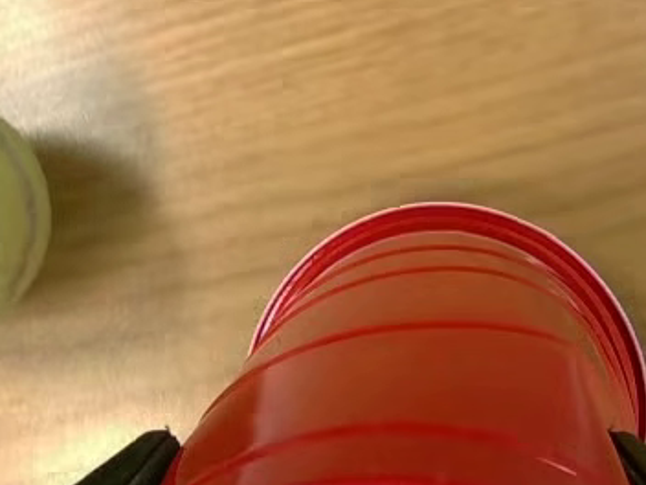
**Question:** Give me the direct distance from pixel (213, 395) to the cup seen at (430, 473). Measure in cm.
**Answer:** My estimate is 13.6 centimetres.

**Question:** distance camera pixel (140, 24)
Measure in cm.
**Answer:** The camera is 20.8 centimetres from pixel (140, 24).

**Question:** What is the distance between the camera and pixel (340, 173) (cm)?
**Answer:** The depth is 19.6 centimetres.

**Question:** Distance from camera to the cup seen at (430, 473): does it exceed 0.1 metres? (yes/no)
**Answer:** No

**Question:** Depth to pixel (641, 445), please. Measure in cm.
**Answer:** 8.3 centimetres, roughly.

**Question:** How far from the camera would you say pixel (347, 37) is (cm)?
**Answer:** Pixel (347, 37) sits about 19.7 centimetres away.

